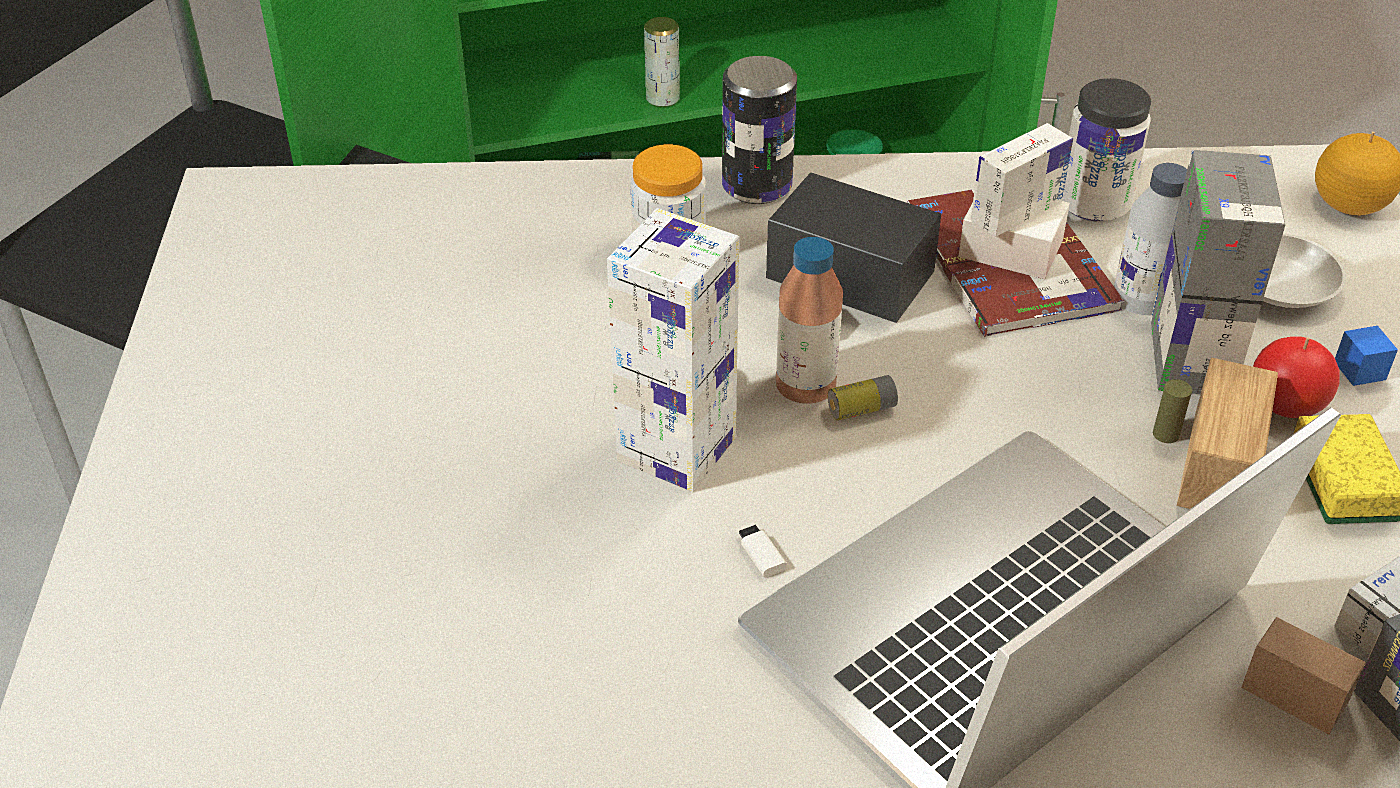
<question>What depth does the camera see the box at pixel (674, 346) at?
1) 209 centimetres
2) 114 centimetres</question>
<answer>2)</answer>
<question>Please report the distance between the lens and the jar at pixel (1106, 148).
1) 76 centimetres
2) 142 centimetres</question>
<answer>2)</answer>
<question>Tell me the distance from the camera to the block at pixel (1365, 355).
1) 130 centimetres
2) 211 centimetres</question>
<answer>1)</answer>
<question>Find the distance between the sponge at pixel (1355, 473) and the camera.
1) 120 centimetres
2) 241 centimetres</question>
<answer>1)</answer>
<question>Determine the distance from the block at pixel (1365, 355) to the box at pixel (674, 346).
1) 18 centimetres
2) 57 centimetres
3) 10 centimetres
4) 32 centimetres</question>
<answer>2)</answer>
<question>With the spot at pixel (1242, 446) as zero, what's the depth of the spot at pixel (1349, 40)?
1) 201 centimetres
2) 132 centimetres</question>
<answer>1)</answer>
<question>I want to know how far the spot at pixel (1263, 280) is from the camera.
1) 64 centimetres
2) 123 centimetres</question>
<answer>2)</answer>
<question>How far away does the spot at pixel (105, 392) sit from the point where this was shot?
1) 2253 centimetres
2) 245 centimetres
3) 1075 centimetres
4) 513 centimetres</question>
<answer>2)</answer>
